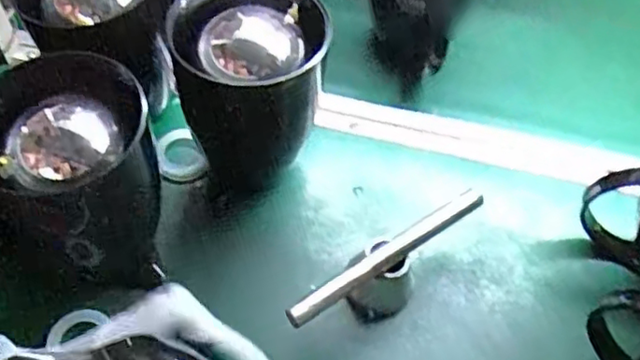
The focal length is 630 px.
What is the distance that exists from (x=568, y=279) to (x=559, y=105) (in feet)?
2.02

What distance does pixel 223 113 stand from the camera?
52.6cm

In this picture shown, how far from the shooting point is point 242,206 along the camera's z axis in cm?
62.0

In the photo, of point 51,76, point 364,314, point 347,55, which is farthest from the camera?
point 347,55

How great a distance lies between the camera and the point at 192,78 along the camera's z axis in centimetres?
46.8

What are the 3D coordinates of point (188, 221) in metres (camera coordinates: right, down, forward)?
(-0.130, 0.041, 0.615)

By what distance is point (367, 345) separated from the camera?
22.05 inches

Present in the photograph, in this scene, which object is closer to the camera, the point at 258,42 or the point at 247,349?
the point at 247,349

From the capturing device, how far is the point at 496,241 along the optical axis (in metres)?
0.61

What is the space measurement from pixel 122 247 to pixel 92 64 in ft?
0.57

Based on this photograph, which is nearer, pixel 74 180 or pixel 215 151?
pixel 74 180

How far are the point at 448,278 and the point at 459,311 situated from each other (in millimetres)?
31

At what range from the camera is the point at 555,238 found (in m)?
0.62

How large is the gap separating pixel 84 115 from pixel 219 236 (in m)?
0.20

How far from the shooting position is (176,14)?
0.50 m

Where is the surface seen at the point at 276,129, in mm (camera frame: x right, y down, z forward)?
(-40, -46, 572)

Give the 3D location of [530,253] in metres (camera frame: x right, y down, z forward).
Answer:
(0.196, 0.069, 0.615)

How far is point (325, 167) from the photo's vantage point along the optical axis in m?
0.64

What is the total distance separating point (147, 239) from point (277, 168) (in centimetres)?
14.6

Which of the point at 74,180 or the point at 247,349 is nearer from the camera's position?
the point at 247,349

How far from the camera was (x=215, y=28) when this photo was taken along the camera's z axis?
50.5 centimetres

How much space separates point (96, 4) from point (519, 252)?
445mm

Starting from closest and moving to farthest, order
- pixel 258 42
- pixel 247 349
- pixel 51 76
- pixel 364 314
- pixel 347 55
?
pixel 247 349, pixel 51 76, pixel 258 42, pixel 364 314, pixel 347 55
